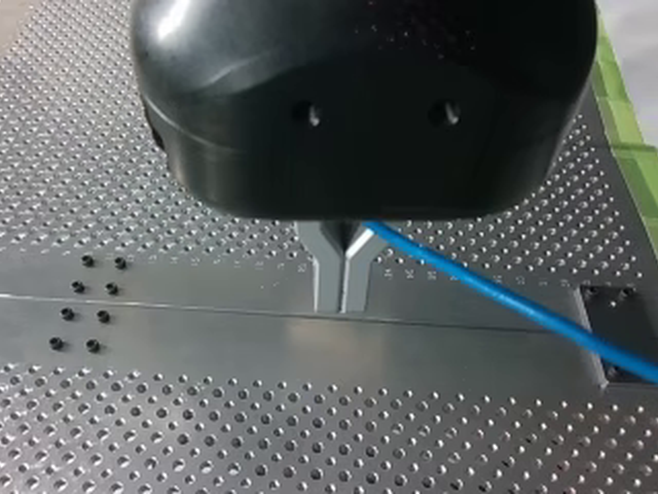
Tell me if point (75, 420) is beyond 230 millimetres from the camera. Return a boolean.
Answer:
True
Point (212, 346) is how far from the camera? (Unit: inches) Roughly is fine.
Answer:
Approximately 20 inches.
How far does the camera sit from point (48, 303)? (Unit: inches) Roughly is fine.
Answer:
Approximately 21 inches.
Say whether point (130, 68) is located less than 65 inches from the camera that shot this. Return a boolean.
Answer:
True
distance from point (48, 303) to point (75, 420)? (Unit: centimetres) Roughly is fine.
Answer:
Approximately 12 centimetres.
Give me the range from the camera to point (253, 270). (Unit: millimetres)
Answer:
Approximately 570 millimetres.
